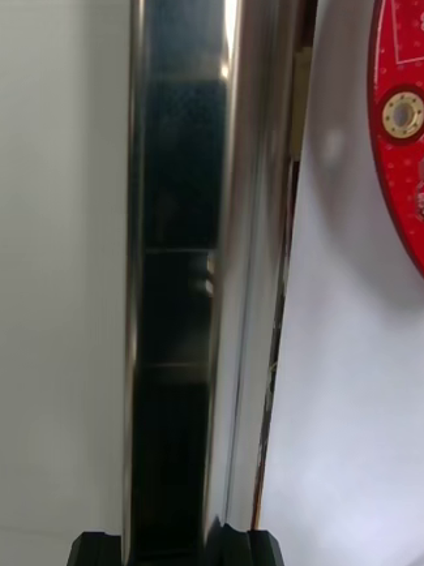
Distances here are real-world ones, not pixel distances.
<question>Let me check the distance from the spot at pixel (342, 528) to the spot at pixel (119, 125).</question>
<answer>My estimate is 3.8 inches.</answer>
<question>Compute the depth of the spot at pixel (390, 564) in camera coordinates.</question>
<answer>Around 4.6 inches.</answer>
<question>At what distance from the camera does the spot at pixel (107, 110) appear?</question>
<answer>3.6 inches or so.</answer>
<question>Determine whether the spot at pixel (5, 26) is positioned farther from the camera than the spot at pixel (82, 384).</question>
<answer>no</answer>
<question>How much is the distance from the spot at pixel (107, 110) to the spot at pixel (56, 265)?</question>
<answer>They're about 1.2 inches apart.</answer>
